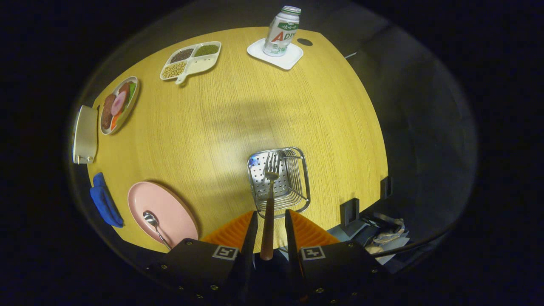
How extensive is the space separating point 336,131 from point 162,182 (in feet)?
1.406

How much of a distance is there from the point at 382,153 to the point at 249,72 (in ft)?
1.596

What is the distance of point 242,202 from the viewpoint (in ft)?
0.837

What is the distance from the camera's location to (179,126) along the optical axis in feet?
0.751

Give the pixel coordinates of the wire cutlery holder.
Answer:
[280, 180]

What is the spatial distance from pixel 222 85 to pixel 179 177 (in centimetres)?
24.6

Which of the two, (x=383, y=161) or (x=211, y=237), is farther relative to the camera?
(x=383, y=161)

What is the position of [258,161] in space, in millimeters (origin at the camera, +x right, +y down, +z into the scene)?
(-33, 14, 260)

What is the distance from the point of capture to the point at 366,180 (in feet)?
1.095

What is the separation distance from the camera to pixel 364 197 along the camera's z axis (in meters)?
0.333

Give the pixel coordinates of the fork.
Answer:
(270,199)

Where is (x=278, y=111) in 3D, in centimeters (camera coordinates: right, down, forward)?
(0.6, -10.6, 27.7)

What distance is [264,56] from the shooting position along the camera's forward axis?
26.8 centimetres

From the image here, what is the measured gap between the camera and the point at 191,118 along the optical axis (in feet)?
0.775

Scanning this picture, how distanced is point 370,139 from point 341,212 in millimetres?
261

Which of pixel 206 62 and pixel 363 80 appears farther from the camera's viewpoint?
pixel 363 80

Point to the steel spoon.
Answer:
(154, 222)

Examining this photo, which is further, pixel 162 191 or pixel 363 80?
pixel 363 80

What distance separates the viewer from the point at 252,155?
0.249 m

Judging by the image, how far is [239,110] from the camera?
25.9 cm
